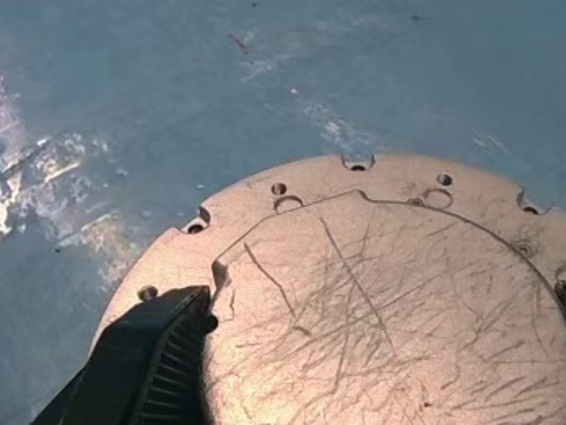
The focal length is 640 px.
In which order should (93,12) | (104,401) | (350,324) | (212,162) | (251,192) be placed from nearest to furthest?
1. (104,401)
2. (350,324)
3. (251,192)
4. (212,162)
5. (93,12)

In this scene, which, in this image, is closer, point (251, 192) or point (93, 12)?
point (251, 192)

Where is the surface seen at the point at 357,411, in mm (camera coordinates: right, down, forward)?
(10, 27, 85)

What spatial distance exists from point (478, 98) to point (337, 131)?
0.05 meters

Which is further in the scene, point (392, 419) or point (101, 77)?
point (101, 77)

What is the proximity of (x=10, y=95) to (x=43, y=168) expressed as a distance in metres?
0.04

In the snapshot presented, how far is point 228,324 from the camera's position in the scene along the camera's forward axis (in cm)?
9.7

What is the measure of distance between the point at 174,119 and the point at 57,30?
2.53 inches

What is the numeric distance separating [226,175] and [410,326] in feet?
0.33

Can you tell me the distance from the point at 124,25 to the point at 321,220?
150mm

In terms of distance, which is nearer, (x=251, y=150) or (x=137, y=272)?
(x=137, y=272)

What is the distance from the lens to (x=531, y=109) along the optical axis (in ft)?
0.63

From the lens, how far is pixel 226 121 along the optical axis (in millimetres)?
195

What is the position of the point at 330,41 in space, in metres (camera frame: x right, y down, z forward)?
(0.016, -0.057, 0.215)

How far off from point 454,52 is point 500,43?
0.02 meters

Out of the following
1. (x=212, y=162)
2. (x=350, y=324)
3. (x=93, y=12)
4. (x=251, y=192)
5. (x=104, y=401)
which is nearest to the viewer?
(x=104, y=401)

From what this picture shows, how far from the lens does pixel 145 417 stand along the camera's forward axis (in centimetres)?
7.2

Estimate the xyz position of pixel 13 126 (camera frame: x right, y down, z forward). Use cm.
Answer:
(-8.2, -2.6, 19.8)

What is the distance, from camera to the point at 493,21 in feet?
0.71

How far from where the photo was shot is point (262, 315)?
3.82 inches

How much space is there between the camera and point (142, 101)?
0.663ft

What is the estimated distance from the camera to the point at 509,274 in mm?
97

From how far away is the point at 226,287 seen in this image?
3.99 inches
